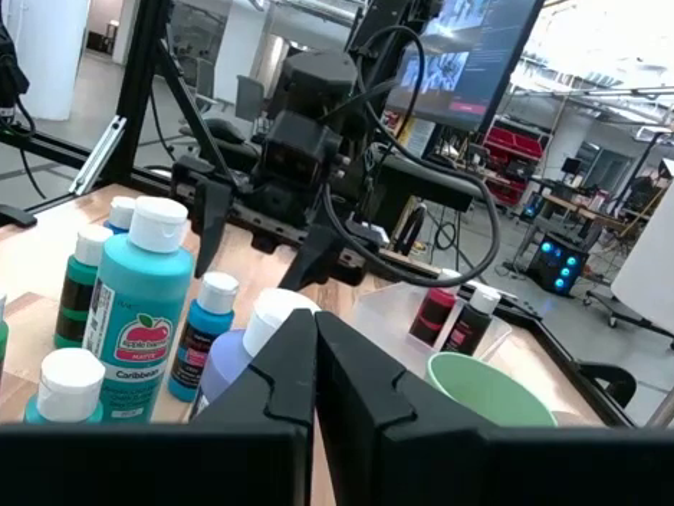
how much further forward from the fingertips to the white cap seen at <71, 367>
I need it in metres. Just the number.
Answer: 0.079
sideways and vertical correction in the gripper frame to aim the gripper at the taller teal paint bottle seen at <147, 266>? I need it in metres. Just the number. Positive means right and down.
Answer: (-0.073, 0.035)
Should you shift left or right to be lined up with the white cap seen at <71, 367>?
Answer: left
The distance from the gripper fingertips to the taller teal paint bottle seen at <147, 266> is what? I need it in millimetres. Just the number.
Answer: 146
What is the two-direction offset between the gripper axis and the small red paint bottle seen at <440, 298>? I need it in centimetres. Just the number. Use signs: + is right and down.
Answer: (17.6, 17.6)
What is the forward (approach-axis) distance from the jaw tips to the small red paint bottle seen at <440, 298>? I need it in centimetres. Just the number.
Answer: 36.9
